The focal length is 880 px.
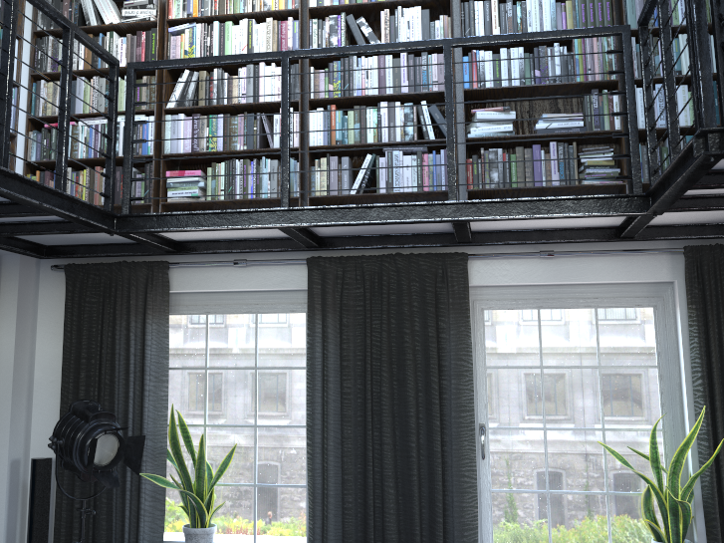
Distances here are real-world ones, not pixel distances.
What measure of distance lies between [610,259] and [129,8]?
10.8ft

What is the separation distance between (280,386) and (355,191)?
1.28 meters

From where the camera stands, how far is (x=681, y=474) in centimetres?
500

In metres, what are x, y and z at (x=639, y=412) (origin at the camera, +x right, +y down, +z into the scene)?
(1.54, 0.78, 5.08)

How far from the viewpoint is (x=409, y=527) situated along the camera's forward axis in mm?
4944

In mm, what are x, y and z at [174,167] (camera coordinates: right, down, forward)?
(-1166, -643, 5413)

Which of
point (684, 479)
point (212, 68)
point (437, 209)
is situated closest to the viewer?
point (437, 209)

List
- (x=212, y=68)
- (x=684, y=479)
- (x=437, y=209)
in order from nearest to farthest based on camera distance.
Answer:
(x=437, y=209) → (x=684, y=479) → (x=212, y=68)

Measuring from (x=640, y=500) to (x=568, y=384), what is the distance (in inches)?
28.2

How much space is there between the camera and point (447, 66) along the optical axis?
4342mm

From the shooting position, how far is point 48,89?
17.8ft

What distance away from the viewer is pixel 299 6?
204 inches

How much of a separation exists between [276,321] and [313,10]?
1902 millimetres

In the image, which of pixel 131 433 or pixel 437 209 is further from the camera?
pixel 131 433

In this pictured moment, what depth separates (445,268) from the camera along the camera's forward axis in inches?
200

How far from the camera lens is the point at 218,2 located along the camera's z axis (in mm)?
5287

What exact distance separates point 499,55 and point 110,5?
245 cm

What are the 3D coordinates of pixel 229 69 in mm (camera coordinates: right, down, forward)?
(-822, -1255, 5377)

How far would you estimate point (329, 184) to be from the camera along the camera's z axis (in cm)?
507

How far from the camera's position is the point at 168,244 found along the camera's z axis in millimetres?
5288

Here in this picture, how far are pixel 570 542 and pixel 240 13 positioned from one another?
11.8 feet

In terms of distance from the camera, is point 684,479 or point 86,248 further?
point 86,248

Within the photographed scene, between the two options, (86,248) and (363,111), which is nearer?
(363,111)
